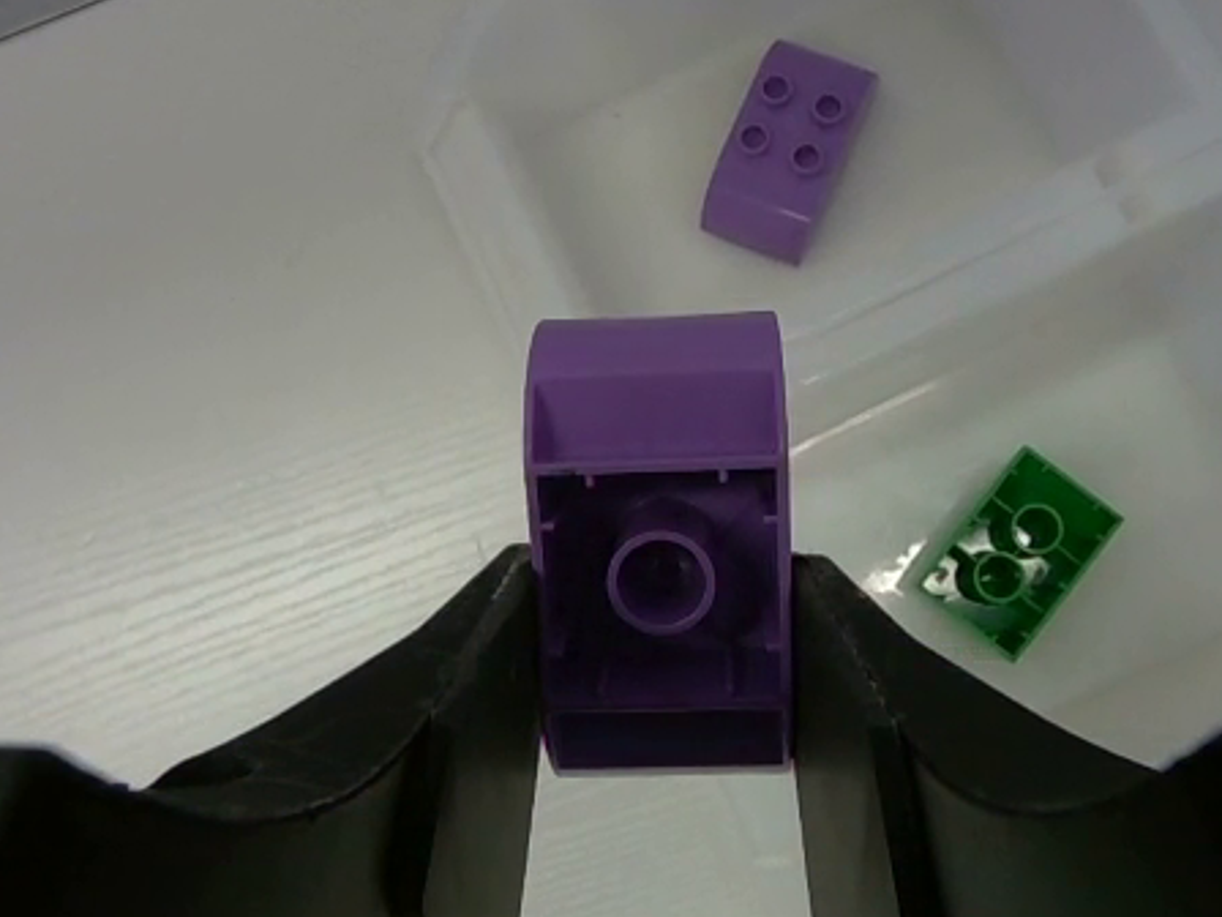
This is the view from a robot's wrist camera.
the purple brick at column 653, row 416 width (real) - 3.2cm
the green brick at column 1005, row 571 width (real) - 3.2cm
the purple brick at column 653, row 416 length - 5.7cm
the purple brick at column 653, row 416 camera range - 12.9cm
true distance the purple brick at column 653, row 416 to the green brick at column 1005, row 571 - 18.1cm
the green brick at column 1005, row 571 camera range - 28.1cm
